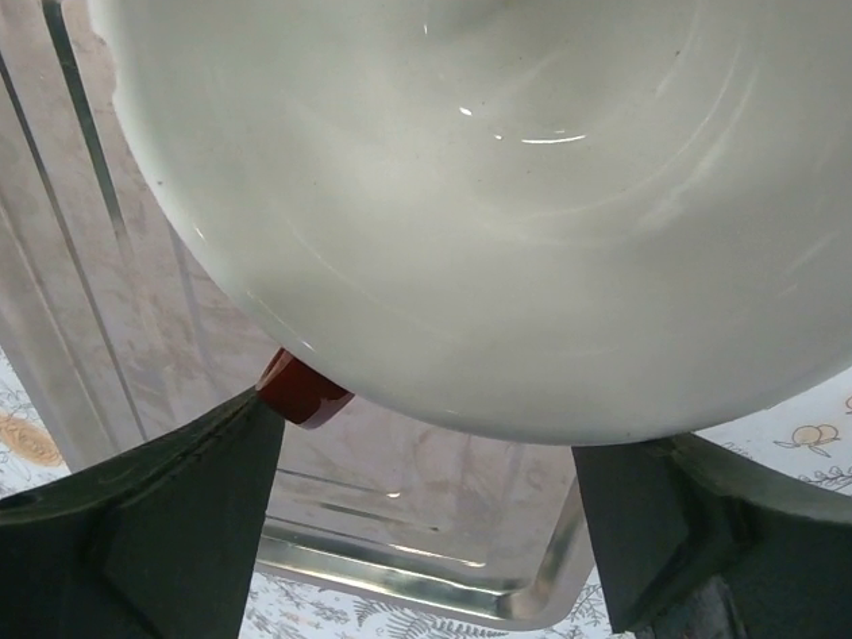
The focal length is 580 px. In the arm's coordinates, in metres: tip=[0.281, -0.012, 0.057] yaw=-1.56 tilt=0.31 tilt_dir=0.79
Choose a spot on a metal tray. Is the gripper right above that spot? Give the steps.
Metal tray: at (426, 516)
Spot straight below the gripper: (469, 290)
Error right in the picture: about -0.017 m
Error up in the picture: about -0.132 m
Picture right, in the arm's axes = (cos(yaw), sin(yaw)) = (cos(-1.56), sin(-1.56)) = (0.011, -1.000)
Picture up, in the arm's axes = (-sin(yaw), cos(yaw)) = (1.000, 0.011)
Move = error right * picture right + error up * picture up = -0.017 * (0.011, -1.000) + (-0.132) * (1.000, 0.011) = (-0.132, 0.016) m
Target = tip + move = (0.281, -0.012) + (-0.132, 0.016) = (0.149, 0.004) m
Distance to move = sqrt((-0.132)^2 + 0.016^2) = 0.133 m
Lined up (within 0.02 m)? 0.133 >= 0.02, so no
